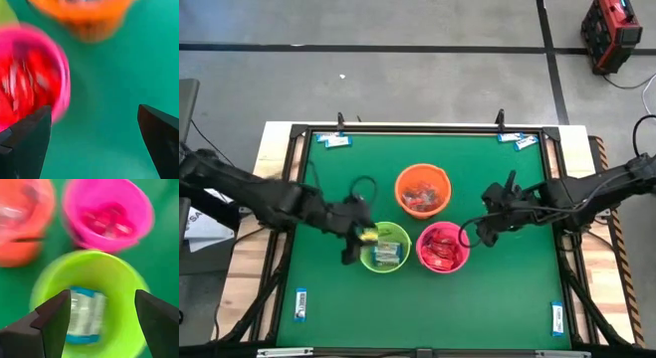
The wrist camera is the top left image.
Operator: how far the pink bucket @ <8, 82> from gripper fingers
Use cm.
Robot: Approximately 19.3cm.
